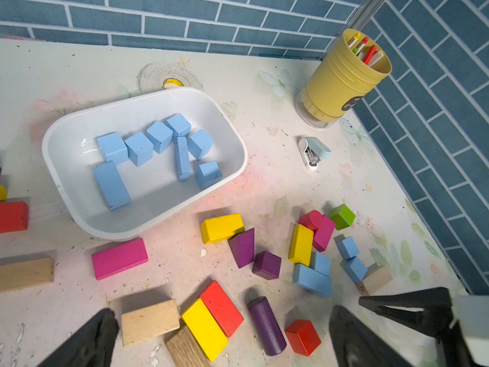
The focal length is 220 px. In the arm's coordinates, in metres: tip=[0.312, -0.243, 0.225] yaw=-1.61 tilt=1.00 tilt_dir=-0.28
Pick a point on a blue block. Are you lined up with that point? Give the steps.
Blue block: at (116, 196)
Where the gripper would land if lowered straight down: (164, 310)
Error right in the image ≈ -0.076 m
Error up in the image ≈ 0.126 m
Image right, in the arm's axes = (cos(yaw), sin(yaw)) = (cos(-1.61), sin(-1.61)) = (-0.039, -0.999)
Image up, in the arm's axes = (-sin(yaw), cos(yaw)) = (0.999, -0.039)
Move = error right × image right + error up × image up = -0.076 × (-0.039, -0.999) + 0.126 × (0.999, -0.039) = (0.129, 0.071) m
New position = tip + move = (0.312, -0.243) + (0.129, 0.071) = (0.441, -0.172) m
Distance to move = √(0.129² + 0.071²) = 0.147 m
Lined up (within 0.02 m)? 0.147 ≥ 0.02, so no
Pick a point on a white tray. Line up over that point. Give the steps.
White tray: at (160, 194)
Where the gripper would land if lowered straight down: (164, 310)
Error right in the image ≈ -0.020 m
Error up in the image ≈ 0.142 m
Image right, in the arm's axes = (cos(yaw), sin(yaw)) = (cos(-1.61), sin(-1.61)) = (-0.039, -0.999)
Image up, in the arm's axes = (-sin(yaw), cos(yaw)) = (0.999, -0.039)
Move = error right × image right + error up × image up = -0.020 × (-0.039, -0.999) + 0.142 × (0.999, -0.039) = (0.143, 0.014) m
New position = tip + move = (0.312, -0.243) + (0.143, 0.014) = (0.455, -0.229) m
Distance to move = √(0.143² + 0.014²) = 0.144 m
Lined up before moving (within 0.02 m)? 0.144 ≥ 0.02, so no
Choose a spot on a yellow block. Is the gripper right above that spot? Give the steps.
Yellow block: at (207, 333)
Where the gripper would land if lowered straight down: (164, 310)
Error right in the image ≈ 0.056 m
Error up in the image ≈ -0.024 m
Image right, in the arm's axes = (cos(yaw), sin(yaw)) = (cos(-1.61), sin(-1.61)) = (-0.039, -0.999)
Image up, in the arm's axes = (-sin(yaw), cos(yaw)) = (0.999, -0.039)
Move = error right × image right + error up × image up = 0.056 × (-0.039, -0.999) + (-0.024) × (0.999, -0.039) = (-0.026, -0.055) m
New position = tip + move = (0.312, -0.243) + (-0.026, -0.055) = (0.286, -0.298) m
Distance to move = √((-0.026)² + (-0.055)²) = 0.061 m
Lined up (within 0.02 m)? 0.061 ≥ 0.02, so no
